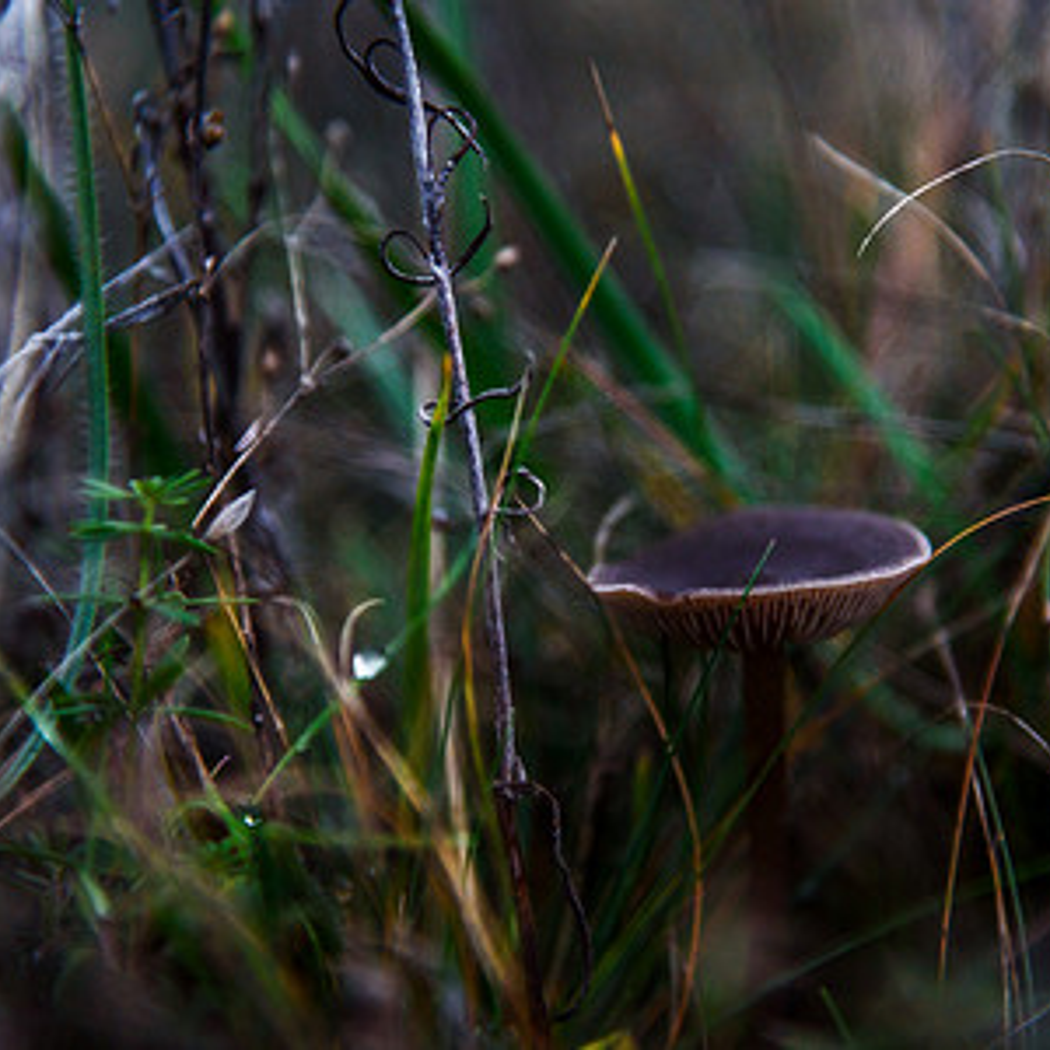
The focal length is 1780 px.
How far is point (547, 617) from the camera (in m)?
0.254
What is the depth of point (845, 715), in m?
0.251
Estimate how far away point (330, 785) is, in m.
0.200
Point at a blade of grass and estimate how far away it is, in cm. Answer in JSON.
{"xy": [421, 568], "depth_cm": 19.1}
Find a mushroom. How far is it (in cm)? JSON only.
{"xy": [761, 621], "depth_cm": 21.1}
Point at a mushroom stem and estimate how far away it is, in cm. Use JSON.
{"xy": [768, 796], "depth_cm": 22.3}
